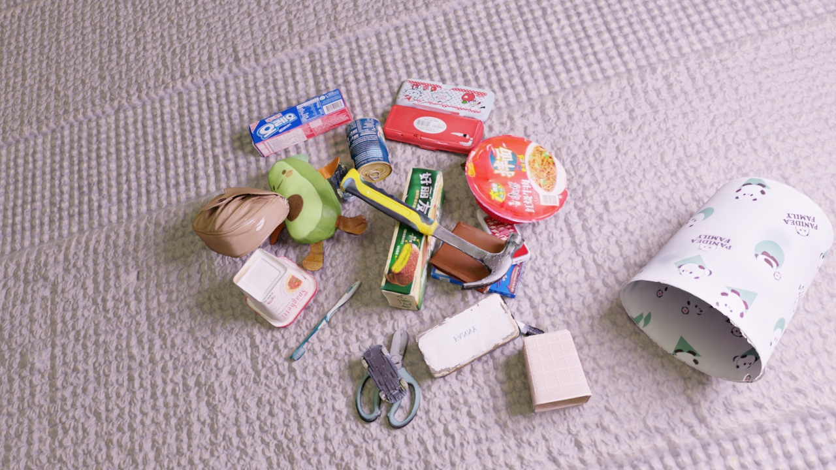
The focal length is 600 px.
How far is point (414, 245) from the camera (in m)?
1.053
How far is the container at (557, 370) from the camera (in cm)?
98.0
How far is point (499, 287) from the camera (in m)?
1.081
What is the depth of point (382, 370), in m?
1.014
